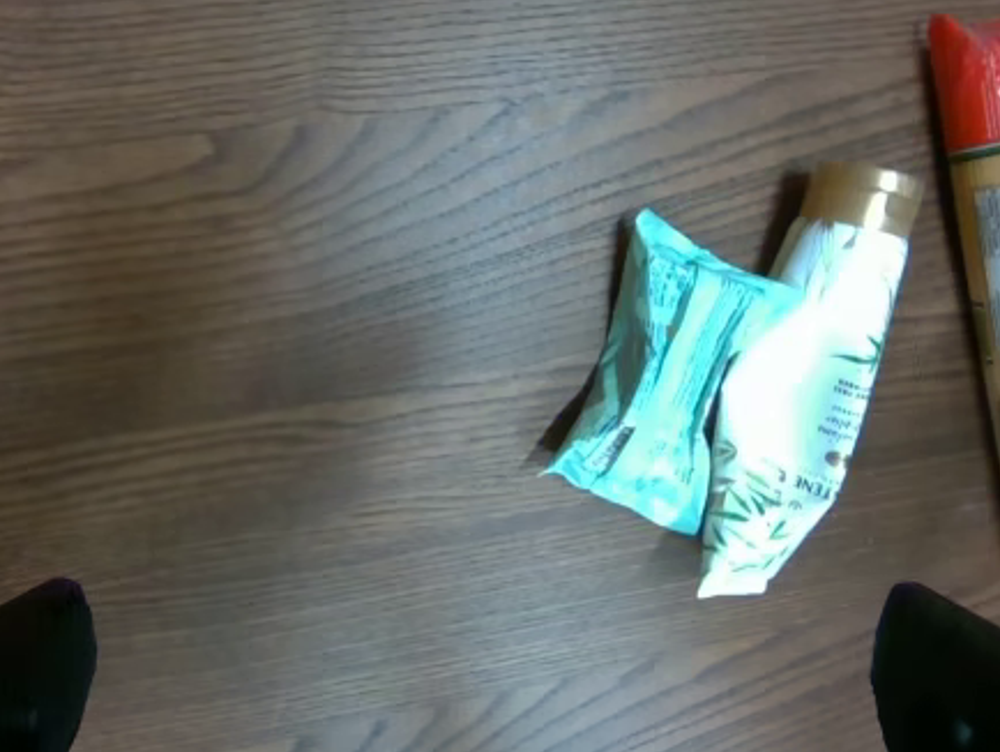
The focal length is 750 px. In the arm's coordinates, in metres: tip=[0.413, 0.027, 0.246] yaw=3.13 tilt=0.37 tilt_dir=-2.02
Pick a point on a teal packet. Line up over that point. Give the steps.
Teal packet: at (692, 307)
Where the gripper would land: (379, 363)
Error right in the picture ≈ 0.133 m
Error up in the picture ≈ 0.029 m
Picture right, in the arm's axes = (cos(yaw), sin(yaw)) = (cos(3.13), sin(3.13)) = (-1.000, 0.012)
Picture up, in the arm's axes = (-sin(yaw), cos(yaw)) = (-0.012, -1.000)
Move = error right × picture right + error up × picture up = 0.133 × (-1.000, 0.012) + 0.029 × (-0.012, -1.000) = (-0.133, -0.027) m
Goal = tip + move = (0.413, 0.027) + (-0.133, -0.027) = (0.280, 0.000) m
Length of the move = √((-0.133)² + (-0.027)²) = 0.136 m
Lined up to begin with (within 0.02 m)? 0.136 ≥ 0.02, so no
